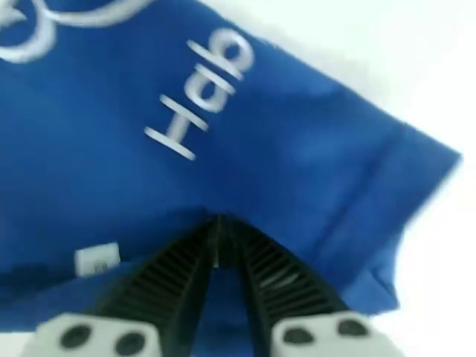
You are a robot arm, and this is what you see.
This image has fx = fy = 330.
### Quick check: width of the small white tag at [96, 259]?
11 mm

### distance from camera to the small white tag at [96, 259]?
139 mm

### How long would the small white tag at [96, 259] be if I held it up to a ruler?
19 mm

